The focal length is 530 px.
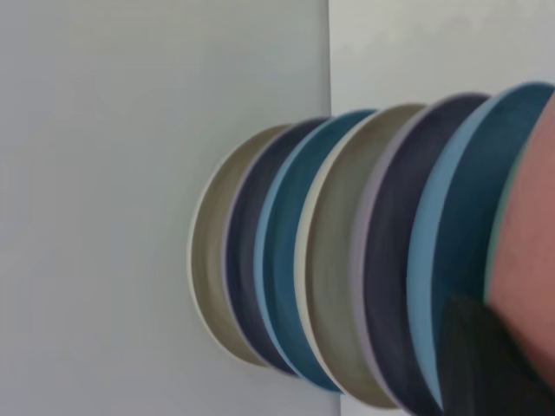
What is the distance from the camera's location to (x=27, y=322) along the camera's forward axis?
0.38 meters

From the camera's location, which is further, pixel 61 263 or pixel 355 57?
pixel 355 57

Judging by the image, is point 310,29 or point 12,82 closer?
point 12,82

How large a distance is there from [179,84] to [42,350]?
237 millimetres

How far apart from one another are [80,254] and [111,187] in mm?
57

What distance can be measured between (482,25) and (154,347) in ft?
1.16

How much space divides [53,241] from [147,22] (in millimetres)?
194

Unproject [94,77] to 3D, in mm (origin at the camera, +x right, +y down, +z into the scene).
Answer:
(-146, -106, 414)

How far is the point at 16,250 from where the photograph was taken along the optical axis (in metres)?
0.37

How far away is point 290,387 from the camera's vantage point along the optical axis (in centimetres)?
51.5

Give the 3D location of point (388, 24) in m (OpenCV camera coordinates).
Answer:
(0.093, -0.168, 0.472)

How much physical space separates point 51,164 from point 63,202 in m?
0.03

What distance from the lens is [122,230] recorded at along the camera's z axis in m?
0.42

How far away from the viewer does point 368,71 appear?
1.630 ft

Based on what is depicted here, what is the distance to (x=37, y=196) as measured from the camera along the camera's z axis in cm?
38.4

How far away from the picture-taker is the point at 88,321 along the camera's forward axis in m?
0.40

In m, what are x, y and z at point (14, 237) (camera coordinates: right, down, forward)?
(-0.187, 0.016, 0.373)

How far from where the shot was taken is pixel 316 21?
21.83 inches

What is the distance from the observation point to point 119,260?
418 millimetres

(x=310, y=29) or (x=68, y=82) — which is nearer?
(x=68, y=82)

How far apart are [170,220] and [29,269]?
0.11 metres
